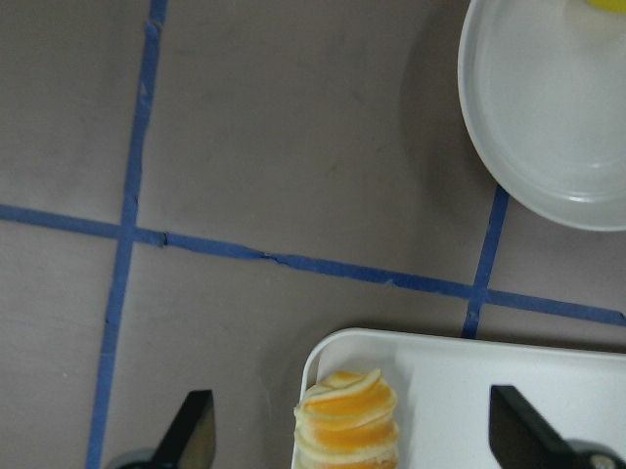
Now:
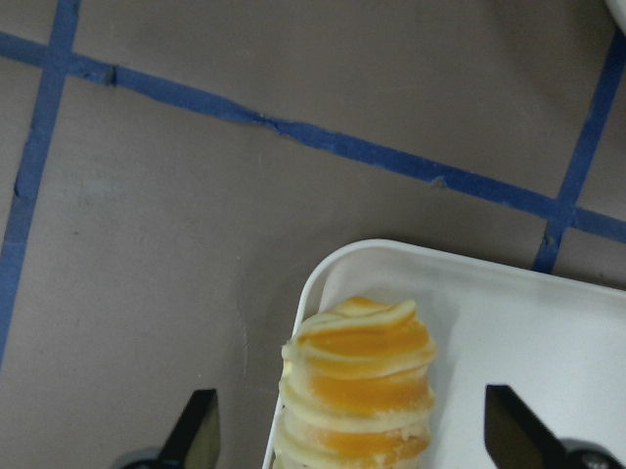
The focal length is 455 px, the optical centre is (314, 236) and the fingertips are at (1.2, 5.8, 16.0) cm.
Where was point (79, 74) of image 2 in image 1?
[142, 241]
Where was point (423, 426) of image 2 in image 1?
[391, 453]
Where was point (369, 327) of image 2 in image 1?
[348, 395]
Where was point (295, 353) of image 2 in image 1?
[302, 414]
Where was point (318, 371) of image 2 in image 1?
[318, 426]
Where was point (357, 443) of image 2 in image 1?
out of view
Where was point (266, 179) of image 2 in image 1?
[273, 294]
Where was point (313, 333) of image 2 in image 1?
[312, 401]
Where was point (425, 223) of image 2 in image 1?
[384, 311]
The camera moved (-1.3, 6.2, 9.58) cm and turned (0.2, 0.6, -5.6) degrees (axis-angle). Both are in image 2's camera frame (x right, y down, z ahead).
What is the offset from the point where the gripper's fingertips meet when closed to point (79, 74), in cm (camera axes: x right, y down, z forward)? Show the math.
In image 1: (142, 241)
Lens distortion: small
With the camera's turn undone = (142, 241) rotated by (-0.2, -0.6, 5.6) degrees = (137, 226)
Shift in y = 226 - 74 = 152 px
Pixels from centre = 226 - 236 = -10 px
Depth = (focal length × move down - pixels from centre × move ahead) / shift = (455 × 6.2 - (-10) × 9.58) / 152 = (2821 - (-95.8)) / 152 = 2916.8 / 152 = 19.2 cm
Right of the camera = (x - centre x) × depth / focal length = (79 - 314) × 19.2 / 455 = -9.9 cm
Down from the camera = (y - centre y) × depth / focal length = (74 - 236) × 19.2 / 455 = -6.8 cm
Offset = (right, down, depth) - fingertips = (-9.9, -6.8, 19.2) - (1.2, 5.8, 16.0) = (-11.1, -12.6, 3.2) cm
Between the fingers? no
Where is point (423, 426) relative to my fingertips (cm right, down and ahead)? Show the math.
In image 1: (391, 453)
Lens distortion: small
With the camera's turn undone = (391, 453) rotated by (-0.2, -0.6, 5.6) degrees = (365, 461)
Shift in x = 365 - 423 = -58 px
Pixels from centre = 365 - 314 = 51 px
Depth = (focal length × move right - pixels from centre × move ahead) / shift = (455 × (-1.3) - 51 × 9.58) / (-58) = (-591.5 - 488.58) / (-58) = -1080.08 / (-58) = 18.6 cm
Right of the camera = (x - centre x) × depth / focal length = (423 - 314) × 18.6 / 455 = 4.5 cm
Down from the camera = (y - centre y) × depth / focal length = (426 - 236) × 18.6 / 455 = 7.8 cm
Offset = (right, down, depth) - fingertips = (4.5, 7.8, 18.6) - (1.2, 5.8, 16.0) = (3.3, 2.0, 2.6) cm
Between the fingers? no
